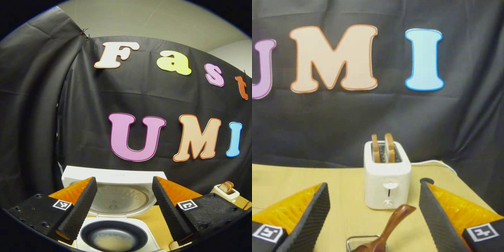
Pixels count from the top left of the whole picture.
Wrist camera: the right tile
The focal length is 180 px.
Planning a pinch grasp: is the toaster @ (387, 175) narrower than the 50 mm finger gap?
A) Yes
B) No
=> B) No
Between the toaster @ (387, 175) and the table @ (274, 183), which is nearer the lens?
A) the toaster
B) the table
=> A) the toaster
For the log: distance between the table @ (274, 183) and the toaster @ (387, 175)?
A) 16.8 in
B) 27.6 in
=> A) 16.8 in
